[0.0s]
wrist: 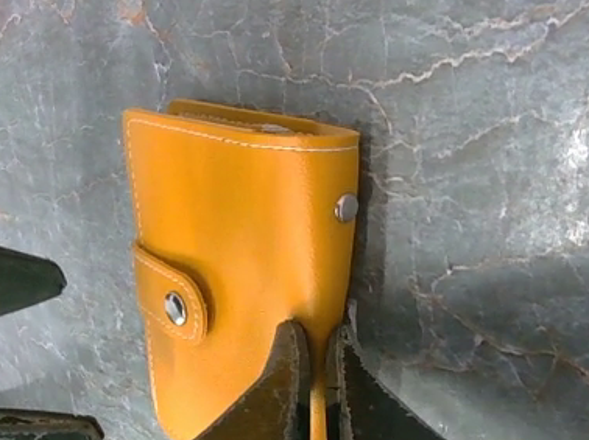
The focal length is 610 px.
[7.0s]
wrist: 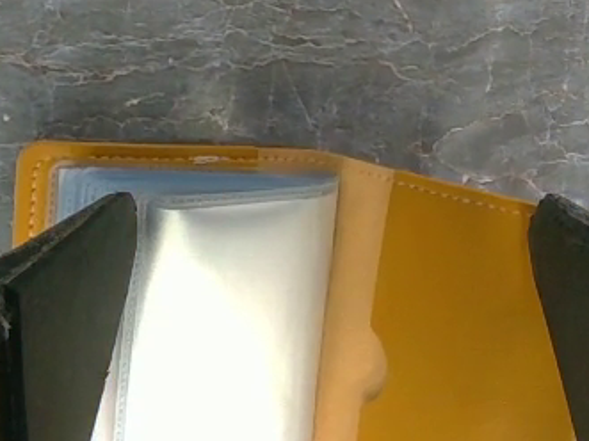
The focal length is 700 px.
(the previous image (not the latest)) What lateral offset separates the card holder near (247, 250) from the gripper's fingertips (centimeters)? Left 1.8 centimeters.
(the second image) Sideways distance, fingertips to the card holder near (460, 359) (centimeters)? Right 2.9 centimeters.
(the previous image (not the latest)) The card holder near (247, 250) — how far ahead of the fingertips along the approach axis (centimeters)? Around 1.6 centimeters.
